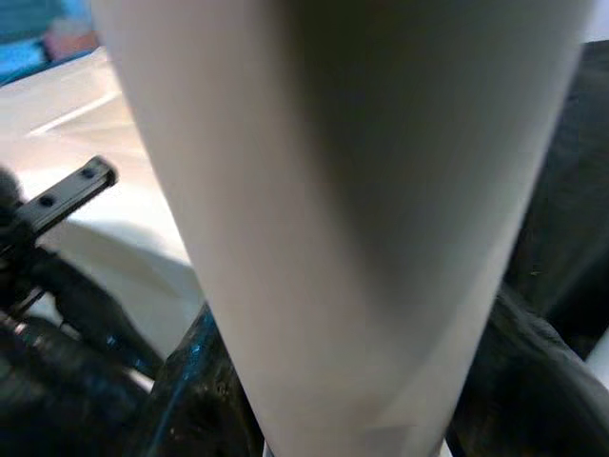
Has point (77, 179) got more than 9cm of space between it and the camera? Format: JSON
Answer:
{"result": true}
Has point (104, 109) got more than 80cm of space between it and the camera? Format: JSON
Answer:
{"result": false}
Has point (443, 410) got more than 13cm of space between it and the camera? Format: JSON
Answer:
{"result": false}
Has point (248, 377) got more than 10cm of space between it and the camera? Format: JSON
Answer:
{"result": false}
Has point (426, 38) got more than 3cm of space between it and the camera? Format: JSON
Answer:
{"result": true}
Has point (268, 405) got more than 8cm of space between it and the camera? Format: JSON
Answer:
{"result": false}
